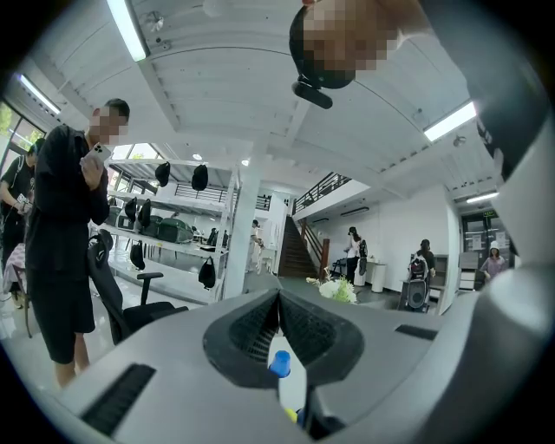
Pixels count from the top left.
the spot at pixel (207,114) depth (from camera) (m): 1.48
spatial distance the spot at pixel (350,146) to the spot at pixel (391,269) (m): 2.89
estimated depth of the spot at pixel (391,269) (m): 2.43
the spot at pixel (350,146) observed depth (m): 1.74
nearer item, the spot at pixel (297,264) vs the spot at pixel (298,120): spot at pixel (298,120)
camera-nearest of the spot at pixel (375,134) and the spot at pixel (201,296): spot at pixel (201,296)
